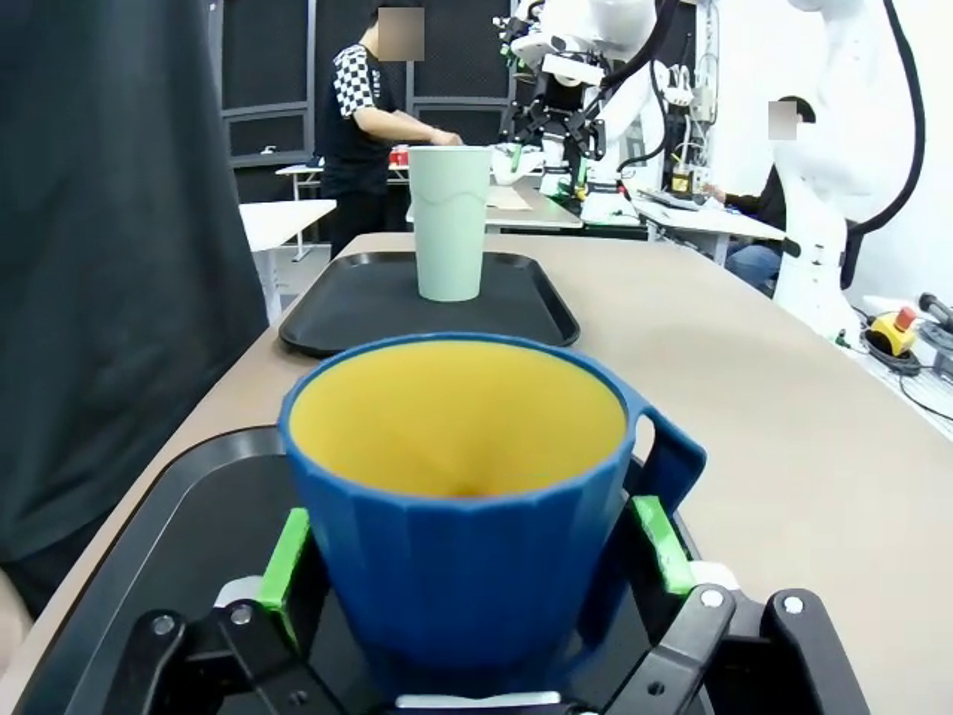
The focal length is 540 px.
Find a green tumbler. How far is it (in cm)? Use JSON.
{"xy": [448, 175], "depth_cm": 50.1}
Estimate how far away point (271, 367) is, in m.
0.412
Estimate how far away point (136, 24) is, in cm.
26.1
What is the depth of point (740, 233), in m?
1.800
